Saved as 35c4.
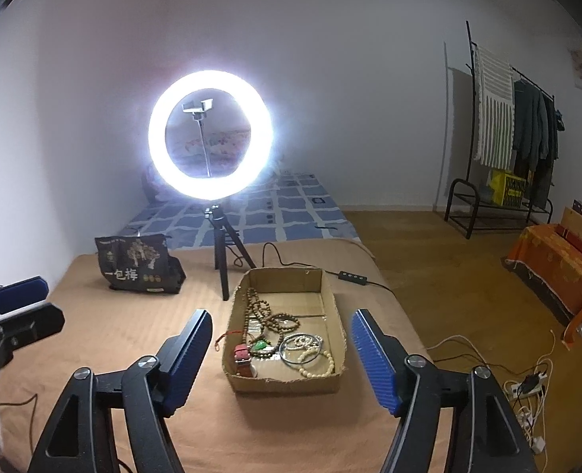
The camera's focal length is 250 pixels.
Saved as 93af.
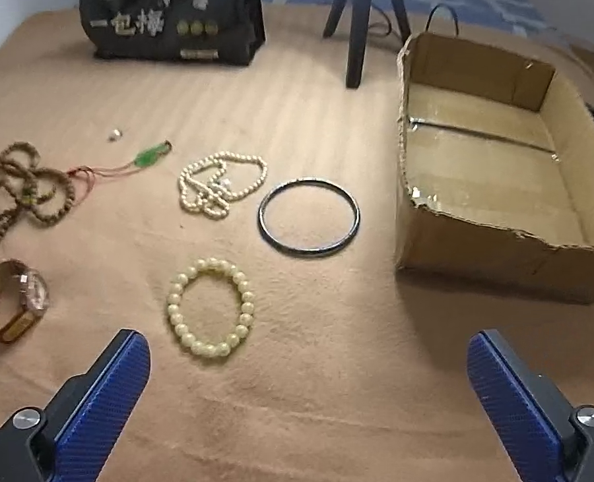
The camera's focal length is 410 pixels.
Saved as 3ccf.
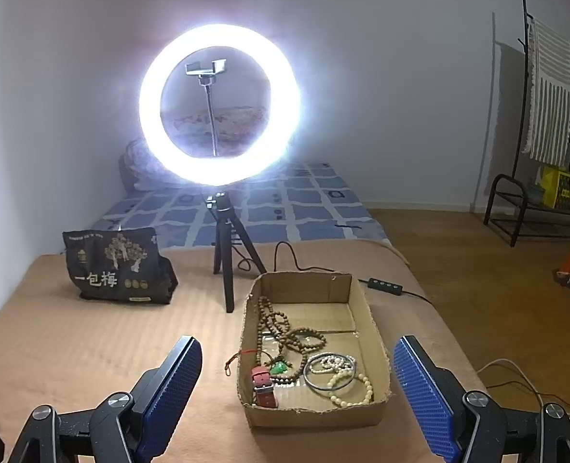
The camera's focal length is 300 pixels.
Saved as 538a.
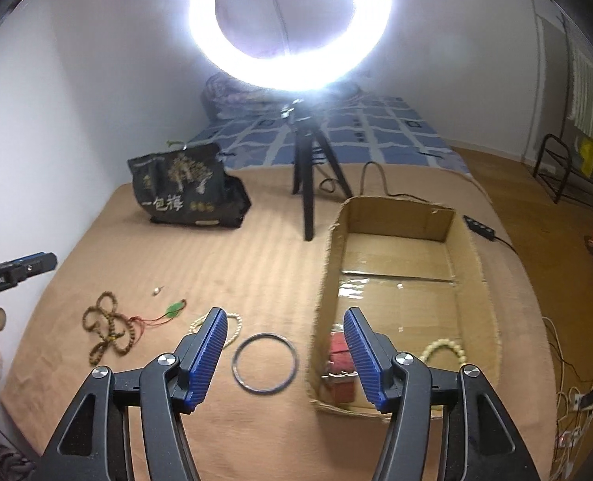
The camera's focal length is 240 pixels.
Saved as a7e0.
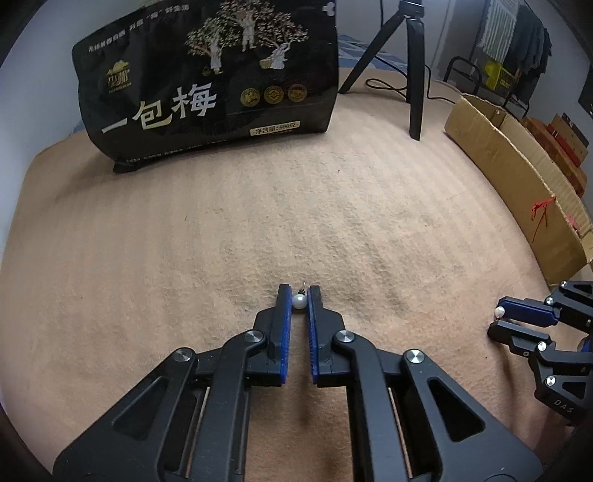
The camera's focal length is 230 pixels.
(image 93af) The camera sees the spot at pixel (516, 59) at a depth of 0.347 m.
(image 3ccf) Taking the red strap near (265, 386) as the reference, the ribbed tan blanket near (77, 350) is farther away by 0.099 m.
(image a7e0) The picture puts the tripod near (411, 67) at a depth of 0.189 m.
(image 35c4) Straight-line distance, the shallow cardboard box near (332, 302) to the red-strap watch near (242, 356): 0.186 m.
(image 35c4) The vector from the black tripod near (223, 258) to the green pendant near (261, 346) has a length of 0.213 m.
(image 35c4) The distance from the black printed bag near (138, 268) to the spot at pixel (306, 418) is 0.489 m.
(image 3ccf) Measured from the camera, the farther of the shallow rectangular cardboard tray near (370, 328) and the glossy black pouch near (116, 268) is the glossy black pouch.
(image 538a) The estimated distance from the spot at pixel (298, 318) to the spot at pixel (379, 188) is 0.305 m.
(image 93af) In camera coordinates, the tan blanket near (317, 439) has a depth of 0.194 m.
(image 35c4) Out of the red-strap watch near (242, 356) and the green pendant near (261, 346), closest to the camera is the red-strap watch.
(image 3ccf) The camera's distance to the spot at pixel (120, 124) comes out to 1.145 m.
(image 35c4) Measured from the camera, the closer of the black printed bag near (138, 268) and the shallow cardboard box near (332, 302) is the shallow cardboard box.
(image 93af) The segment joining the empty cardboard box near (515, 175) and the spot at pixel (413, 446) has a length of 0.238 m.
